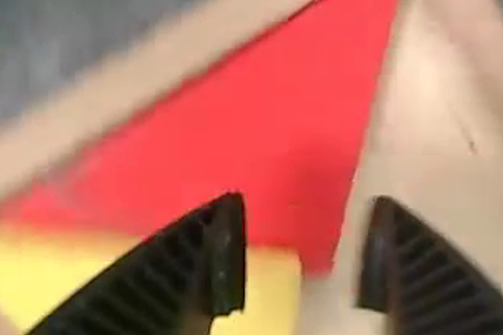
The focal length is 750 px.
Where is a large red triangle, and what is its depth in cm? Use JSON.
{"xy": [267, 127], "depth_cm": 15.1}
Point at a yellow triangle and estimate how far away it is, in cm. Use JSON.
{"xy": [19, 275], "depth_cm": 15.1}
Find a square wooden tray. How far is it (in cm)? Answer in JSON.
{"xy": [467, 144], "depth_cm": 16.4}
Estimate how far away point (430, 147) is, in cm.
16.3
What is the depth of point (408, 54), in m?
0.157
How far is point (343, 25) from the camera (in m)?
0.147
